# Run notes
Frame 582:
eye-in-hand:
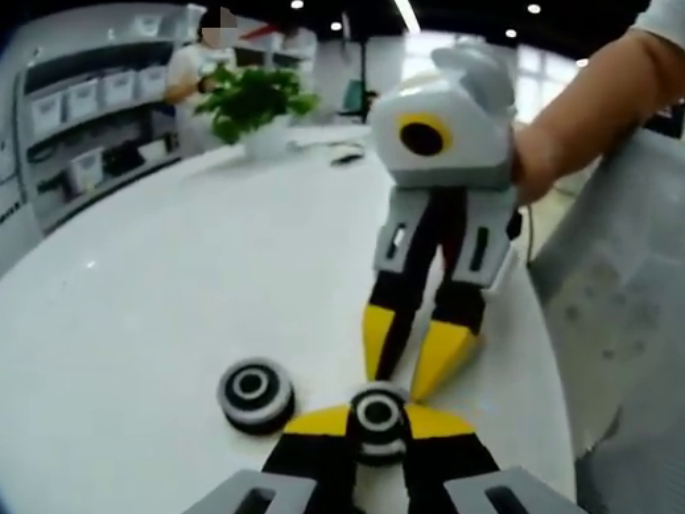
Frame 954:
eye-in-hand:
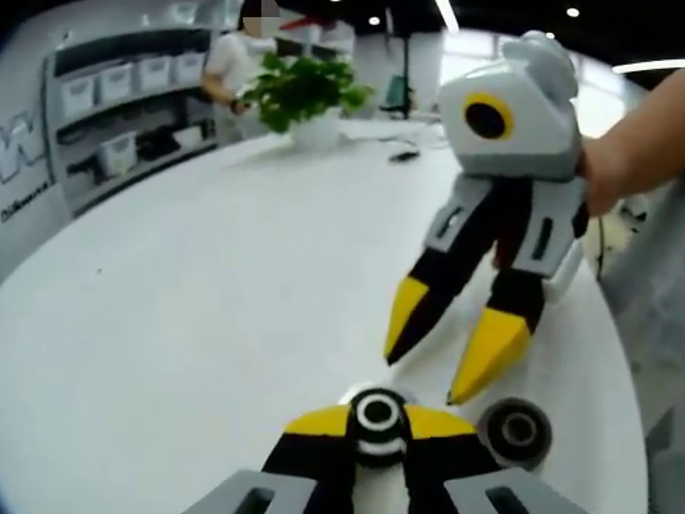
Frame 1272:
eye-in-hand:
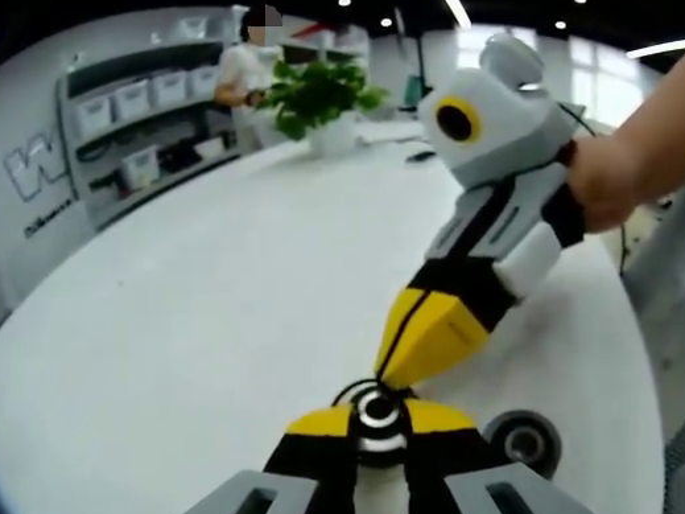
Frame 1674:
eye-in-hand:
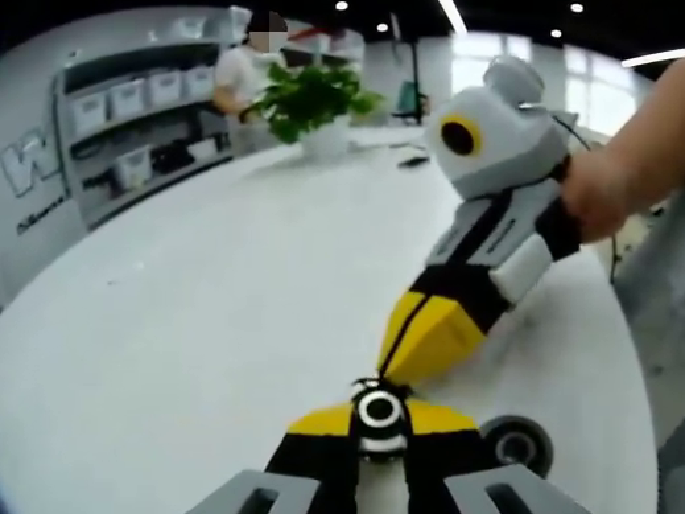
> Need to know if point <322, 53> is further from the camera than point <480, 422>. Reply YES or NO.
YES
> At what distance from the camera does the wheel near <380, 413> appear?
115 mm
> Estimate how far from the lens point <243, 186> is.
637 mm
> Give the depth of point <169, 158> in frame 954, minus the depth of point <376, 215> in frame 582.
1479 mm
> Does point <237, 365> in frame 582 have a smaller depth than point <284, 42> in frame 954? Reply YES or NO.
YES
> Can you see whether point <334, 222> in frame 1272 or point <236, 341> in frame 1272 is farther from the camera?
point <334, 222> in frame 1272
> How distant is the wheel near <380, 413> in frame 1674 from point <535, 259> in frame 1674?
100 mm
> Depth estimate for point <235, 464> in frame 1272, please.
112 mm
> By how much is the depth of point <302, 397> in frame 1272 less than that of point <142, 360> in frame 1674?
34 mm
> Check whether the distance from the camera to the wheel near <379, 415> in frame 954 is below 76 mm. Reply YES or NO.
NO
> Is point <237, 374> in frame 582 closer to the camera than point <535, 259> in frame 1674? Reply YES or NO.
NO
